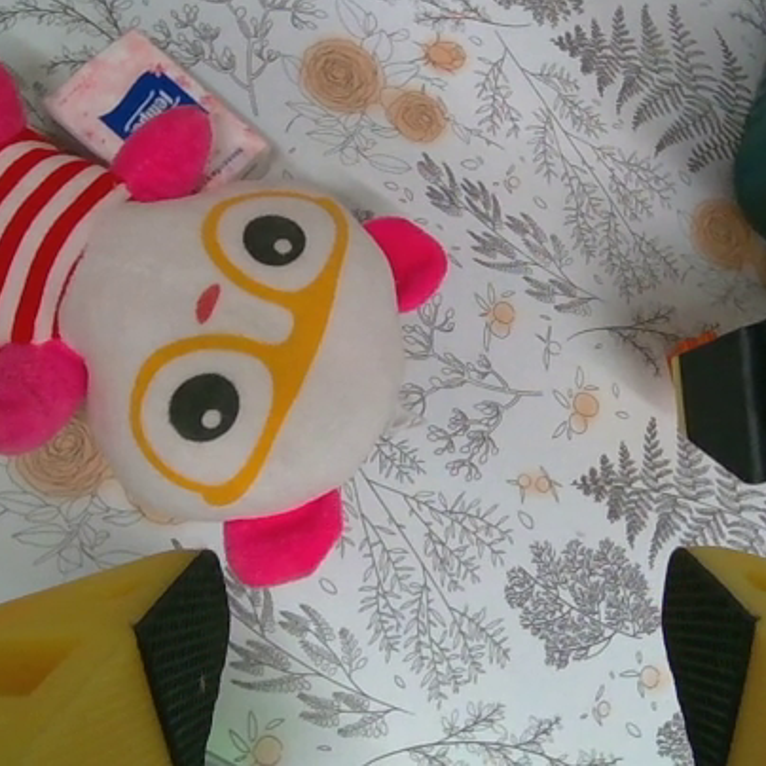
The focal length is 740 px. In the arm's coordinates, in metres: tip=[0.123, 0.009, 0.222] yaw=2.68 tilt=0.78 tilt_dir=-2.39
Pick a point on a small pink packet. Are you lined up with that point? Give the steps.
Small pink packet: pixel (110, 90)
Where the gripper would land if lowered vertically: (283, 540)
Error right in the picture ~ -0.072 m
Error up in the picture ~ 0.171 m
Picture right, in the arm's axes = (cos(yaw), sin(yaw)) = (cos(2.68), sin(2.68)) = (-0.895, 0.445)
Picture up, in the arm's axes = (-sin(yaw), cos(yaw)) = (-0.445, -0.895)
Move = error right * picture right + error up * picture up = -0.072 * (-0.895, 0.445) + 0.171 * (-0.445, -0.895) = (-0.012, -0.185) m
New position = tip + move = (0.123, 0.009) + (-0.012, -0.185) = (0.111, -0.176) m
Length of the move = sqrt((-0.012)**2 + (-0.185)**2) = 0.185 m
Lined up (within 0.02 m)? 0.185 >= 0.02, so no
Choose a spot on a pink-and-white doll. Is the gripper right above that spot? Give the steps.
Pink-and-white doll: pixel (200, 357)
Where the gripper would land if lowered vertically: (283, 540)
Error right in the picture ~ -0.031 m
Error up in the picture ~ 0.055 m
Picture right, in the arm's axes = (cos(yaw), sin(yaw)) = (cos(2.68), sin(2.68)) = (-0.895, 0.445)
Picture up, in the arm's axes = (-sin(yaw), cos(yaw)) = (-0.445, -0.895)
Move = error right * picture right + error up * picture up = -0.031 * (-0.895, 0.445) + 0.055 * (-0.445, -0.895) = (0.003, -0.063) m
New position = tip + move = (0.123, 0.009) + (0.003, -0.063) = (0.126, -0.054) m
Length of the move = sqrt(0.003**2 + (-0.063)**2) = 0.063 m
Lined up (within 0.02 m)? 0.063 >= 0.02, so no
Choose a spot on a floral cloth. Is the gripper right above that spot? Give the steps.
Floral cloth: pixel (577, 262)
Where the gripper would land if lowered vertically: (283, 540)
Error right in the picture ~ 0.144 m
Error up in the picture ~ 0.126 m
Picture right, in the arm's axes = (cos(yaw), sin(yaw)) = (cos(2.68), sin(2.68)) = (-0.895, 0.445)
Picture up, in the arm's axes = (-sin(yaw), cos(yaw)) = (-0.445, -0.895)
Move = error right * picture right + error up * picture up = 0.144 * (-0.895, 0.445) + 0.126 * (-0.445, -0.895) = (-0.185, -0.049) m
New position = tip + move = (0.123, 0.009) + (-0.185, -0.049) = (-0.062, -0.040) m
Length of the move = sqrt((-0.185)**2 + (-0.049)**2) = 0.191 m
Lined up (within 0.02 m)? 0.191 >= 0.02, so no
